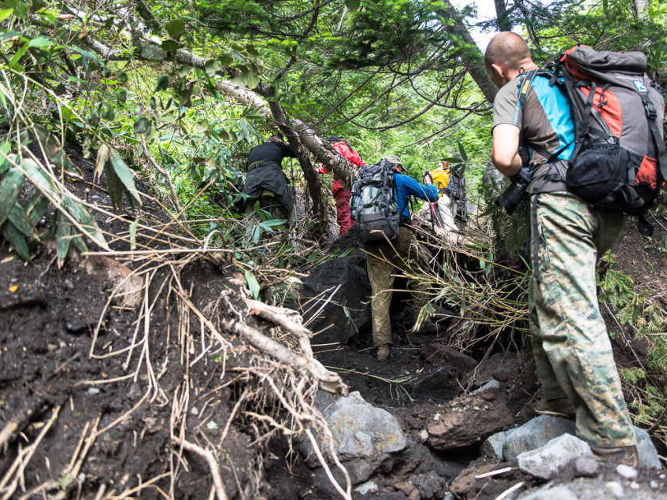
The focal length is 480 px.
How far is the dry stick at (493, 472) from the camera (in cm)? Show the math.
Edges: (473, 478), (518, 467)
Physical size ≈ 24.3 cm
Size in the image = sqrt((518 - 473)^2 + (478 - 467)^2) = 46 px
Depth = focal length * physical size / size in the image = 480 * 24.3 / 46 = 253.6 cm
